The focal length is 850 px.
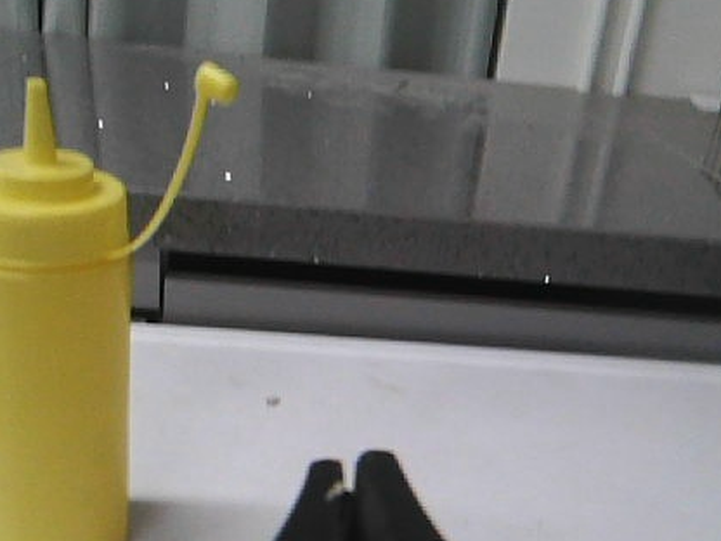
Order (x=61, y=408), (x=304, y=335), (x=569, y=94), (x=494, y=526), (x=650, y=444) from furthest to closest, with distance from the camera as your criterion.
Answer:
(x=569, y=94), (x=304, y=335), (x=650, y=444), (x=494, y=526), (x=61, y=408)

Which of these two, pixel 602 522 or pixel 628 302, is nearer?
pixel 602 522

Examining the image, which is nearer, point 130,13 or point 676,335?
point 676,335

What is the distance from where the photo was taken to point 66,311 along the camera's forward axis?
1.030 ft

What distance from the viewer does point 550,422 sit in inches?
20.59

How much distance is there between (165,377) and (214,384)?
0.030 metres

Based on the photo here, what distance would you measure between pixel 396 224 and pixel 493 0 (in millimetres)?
689

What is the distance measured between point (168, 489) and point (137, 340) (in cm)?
16.2

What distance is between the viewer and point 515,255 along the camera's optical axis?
1.894 feet

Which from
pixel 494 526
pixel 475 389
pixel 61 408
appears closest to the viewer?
pixel 61 408

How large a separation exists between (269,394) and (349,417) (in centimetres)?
5.2

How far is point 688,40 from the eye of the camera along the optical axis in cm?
115.8

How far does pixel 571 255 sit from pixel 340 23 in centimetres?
68.8

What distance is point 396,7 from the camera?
1.139 meters

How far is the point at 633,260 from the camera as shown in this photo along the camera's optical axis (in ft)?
1.913

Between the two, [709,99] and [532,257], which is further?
[709,99]

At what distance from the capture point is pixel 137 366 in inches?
20.99

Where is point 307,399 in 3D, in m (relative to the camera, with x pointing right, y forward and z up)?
(-0.032, 0.520, -0.079)

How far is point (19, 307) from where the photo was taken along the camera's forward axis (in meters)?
0.307

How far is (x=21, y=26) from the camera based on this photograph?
109.2 cm

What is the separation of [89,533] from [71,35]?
880 mm

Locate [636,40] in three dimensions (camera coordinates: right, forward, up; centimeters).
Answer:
(36.7, 115.0, 30.4)

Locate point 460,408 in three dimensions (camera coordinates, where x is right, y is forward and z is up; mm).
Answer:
(62, 527, -85)
